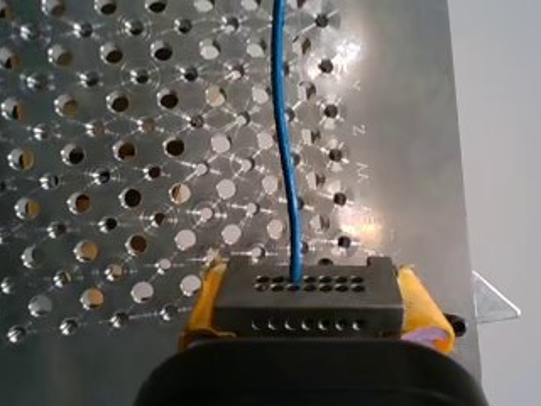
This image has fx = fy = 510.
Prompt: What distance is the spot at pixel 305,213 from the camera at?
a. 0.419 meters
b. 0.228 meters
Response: b

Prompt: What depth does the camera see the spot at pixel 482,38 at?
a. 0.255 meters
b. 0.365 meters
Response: a

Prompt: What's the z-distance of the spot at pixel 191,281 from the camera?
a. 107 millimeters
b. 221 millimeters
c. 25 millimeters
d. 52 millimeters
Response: b

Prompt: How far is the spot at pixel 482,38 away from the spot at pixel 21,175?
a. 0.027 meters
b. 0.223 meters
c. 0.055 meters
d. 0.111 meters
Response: b

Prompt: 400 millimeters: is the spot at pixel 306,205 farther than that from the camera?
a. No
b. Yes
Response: a

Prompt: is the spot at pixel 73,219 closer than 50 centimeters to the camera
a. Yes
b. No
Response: a

